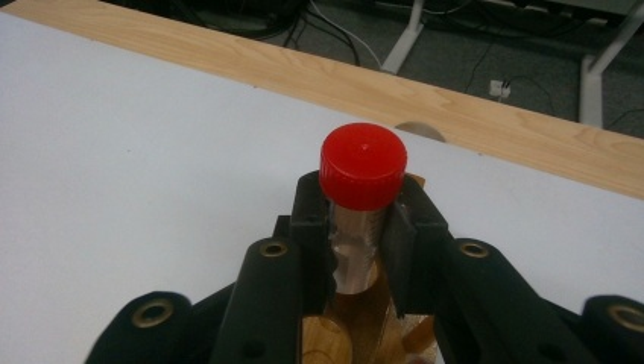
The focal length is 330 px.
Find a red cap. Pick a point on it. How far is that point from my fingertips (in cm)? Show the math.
Where the fingertips would meet: at (347, 200), depth ≈ 11.2 cm
Red cap: at (363, 163), depth ≈ 6.5 cm
Ahead = object depth − fingertip depth = 6.5 − 11.2 = -4.7 cm
Right of the fingertips ≈ -0.1 cm
Down from the fingertips ≈ -1.0 cm
Total distance = √(ahead² + right² + down²) = √((-4.7)² + (-0.1)² + (-1.0)²) = 4.8 cm
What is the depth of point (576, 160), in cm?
27.9
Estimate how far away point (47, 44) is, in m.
0.340
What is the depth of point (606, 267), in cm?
20.1
